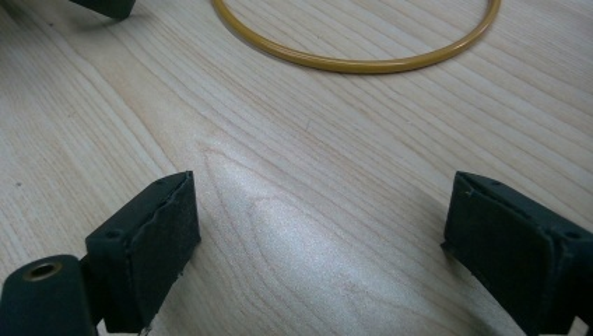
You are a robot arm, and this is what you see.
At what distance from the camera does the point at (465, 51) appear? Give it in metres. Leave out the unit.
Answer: 0.146
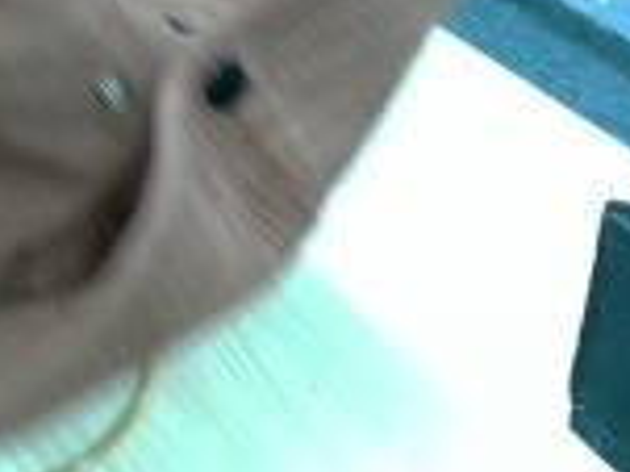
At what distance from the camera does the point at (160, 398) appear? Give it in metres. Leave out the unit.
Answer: 0.418
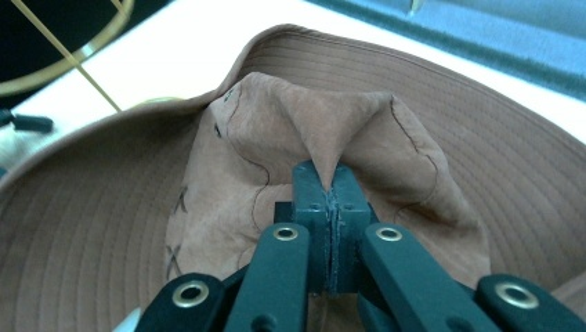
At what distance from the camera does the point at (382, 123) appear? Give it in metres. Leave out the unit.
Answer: 0.140
